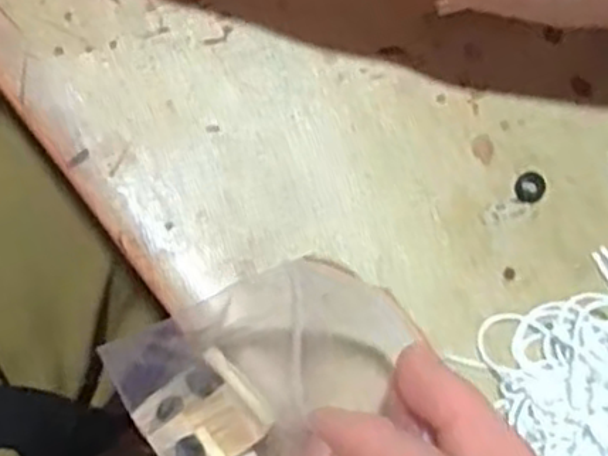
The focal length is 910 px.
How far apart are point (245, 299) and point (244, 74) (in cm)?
8.0

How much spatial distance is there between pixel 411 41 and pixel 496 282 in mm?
90

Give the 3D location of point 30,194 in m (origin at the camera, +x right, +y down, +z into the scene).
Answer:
(-0.132, -0.016, 0.432)

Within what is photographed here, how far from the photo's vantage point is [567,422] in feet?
0.959

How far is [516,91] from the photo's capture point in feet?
1.058

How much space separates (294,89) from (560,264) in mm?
108

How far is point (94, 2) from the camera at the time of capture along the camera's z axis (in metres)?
0.318

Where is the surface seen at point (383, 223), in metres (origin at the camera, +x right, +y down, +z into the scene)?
(0.027, -0.002, 0.312)

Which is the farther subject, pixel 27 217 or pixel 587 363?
pixel 27 217

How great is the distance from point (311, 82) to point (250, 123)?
0.086ft

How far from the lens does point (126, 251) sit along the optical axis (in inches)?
11.94

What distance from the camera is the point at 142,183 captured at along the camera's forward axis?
308 millimetres

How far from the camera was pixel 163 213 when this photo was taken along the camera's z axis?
1.005 feet

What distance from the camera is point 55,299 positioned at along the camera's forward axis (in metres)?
0.441

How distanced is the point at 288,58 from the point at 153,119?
0.052m

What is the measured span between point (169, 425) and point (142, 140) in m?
0.095

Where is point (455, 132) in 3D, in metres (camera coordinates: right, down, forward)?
(0.053, -0.034, 0.319)

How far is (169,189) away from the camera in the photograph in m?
0.308

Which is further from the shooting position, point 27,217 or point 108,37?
point 27,217

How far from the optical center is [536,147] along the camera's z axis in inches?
12.56
